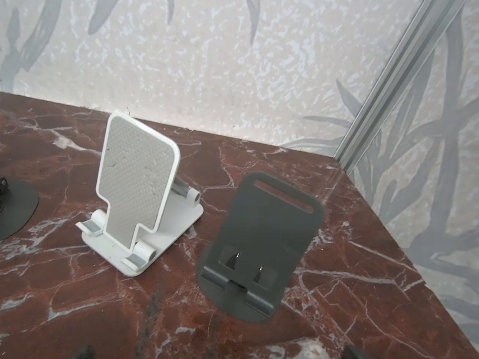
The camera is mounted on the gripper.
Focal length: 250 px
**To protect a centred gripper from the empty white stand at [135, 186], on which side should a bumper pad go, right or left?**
Left

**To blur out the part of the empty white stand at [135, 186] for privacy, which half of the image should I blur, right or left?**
Left

